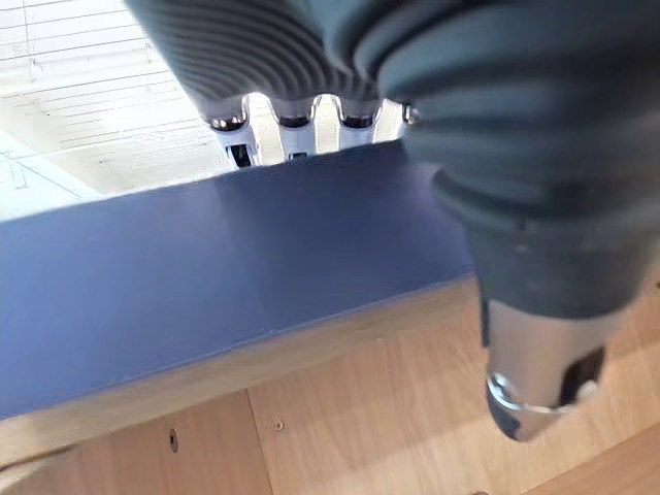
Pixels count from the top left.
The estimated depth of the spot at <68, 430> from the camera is 9.4 cm.
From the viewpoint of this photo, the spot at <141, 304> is 8.7 cm away.
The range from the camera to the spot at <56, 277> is 8.0 cm.
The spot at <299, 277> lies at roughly 9.4 cm from the camera.
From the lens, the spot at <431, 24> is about 4.5 cm away.
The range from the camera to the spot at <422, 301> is 9.7 cm.
